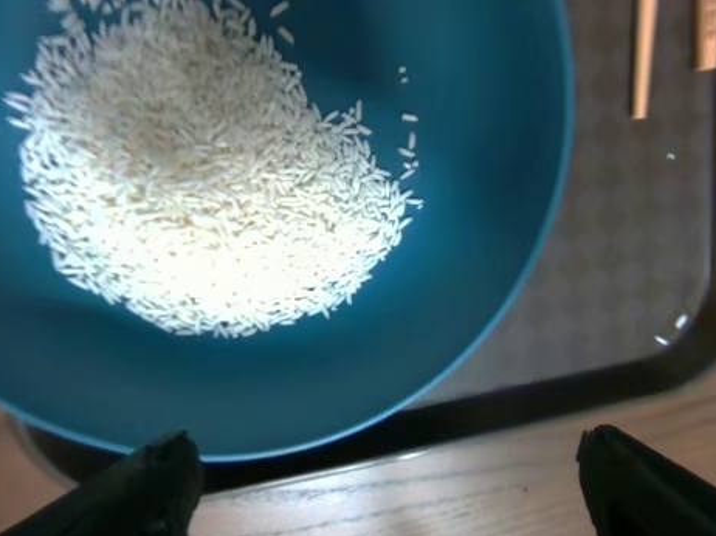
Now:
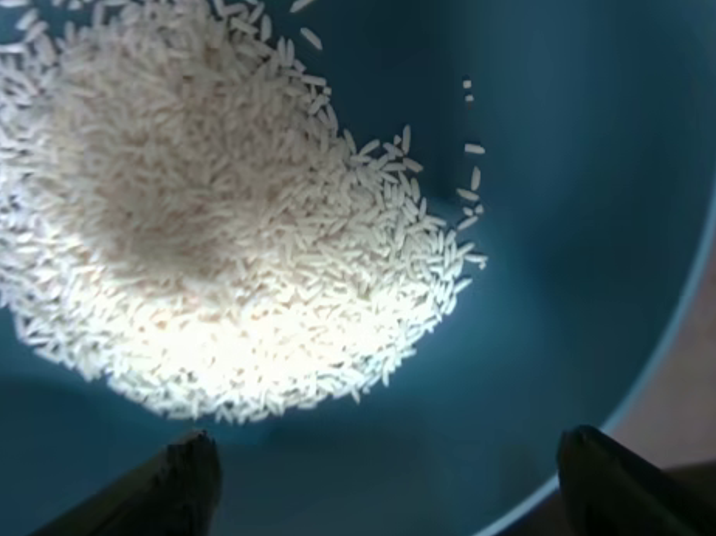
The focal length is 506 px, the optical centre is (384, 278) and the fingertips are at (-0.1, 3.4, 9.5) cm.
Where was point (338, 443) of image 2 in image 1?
[314, 346]
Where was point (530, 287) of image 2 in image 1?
[455, 218]
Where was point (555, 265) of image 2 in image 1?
[471, 200]
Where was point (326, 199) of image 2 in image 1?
[299, 154]
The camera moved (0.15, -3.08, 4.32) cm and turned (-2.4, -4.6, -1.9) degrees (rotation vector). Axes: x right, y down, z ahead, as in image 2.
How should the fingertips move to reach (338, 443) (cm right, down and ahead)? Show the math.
Match in image 1: (314, 346)
Lens distortion: small
With the camera's turn undone = (314, 346) rotated by (2.4, 4.6, 1.9) degrees = (353, 322)
Disparity in y = 322 - 443 = -121 px
Pixels from centre = 322 - 278 = 44 px
Depth = (focal length · move down - pixels from centre · move ahead) / disparity = (506 · (-3.08) - 44 · 4.32) / (-121) = (-1558.48 - 190.08) / (-121) = -1748.56 / (-121) = 14.5 cm
Right of the camera = (x - centre x) · depth / focal length = (338 - 384) · 14.5 / 506 = -1.3 cm
Down from the camera = (y - centre y) · depth / focal length = (443 - 278) · 14.5 / 506 = 4.7 cm
Offset = (right, down, depth) - fingertips = (-1.3, 4.7, 14.5) - (-0.1, 3.4, 9.5) = (-1.2, 1.3, 5.0) cm
Between the fingers? no
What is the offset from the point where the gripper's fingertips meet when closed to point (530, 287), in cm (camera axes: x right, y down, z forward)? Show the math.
Match in image 1: (455, 218)
Lens distortion: small
With the camera's turn undone = (455, 218) rotated by (2.4, 4.6, 1.9) degrees = (500, 198)
Disparity in y = 198 - 287 = -89 px
Pixels from centre = 198 - 278 = -80 px
Depth = (focal length · move down - pixels from centre · move ahead) / disparity = (506 · (-3.08) - (-80) · 4.32) / (-89) = (-1558.48 - (-345.6)) / (-89) = -1212.88 / (-89) = 13.6 cm
Right of the camera = (x - centre x) · depth / focal length = (530 - 384) · 13.6 / 506 = 3.9 cm
Down from the camera = (y - centre y) · depth / focal length = (287 - 278) · 13.6 / 506 = 0.2 cm
Offset = (right, down, depth) - fingertips = (3.9, 0.2, 13.6) - (-0.1, 3.4, 9.5) = (4.0, -3.2, 4.1) cm
Between the fingers? no
